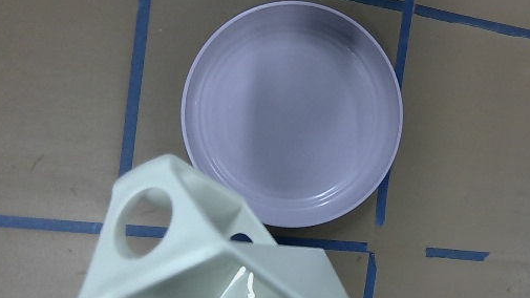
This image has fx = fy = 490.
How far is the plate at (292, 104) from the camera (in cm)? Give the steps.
Actual size ≈ 19.8 cm
Opposite edges: (208, 39), (380, 180)
Size in pixels = √((380 − 208)² + (180 − 39)²) = 222 px
Depth = focal length × actual size / size in pixels = 490 × 19.8 / 222 = 43.7 cm
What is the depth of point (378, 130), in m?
0.464
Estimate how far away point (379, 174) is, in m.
0.455
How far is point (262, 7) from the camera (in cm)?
41.1
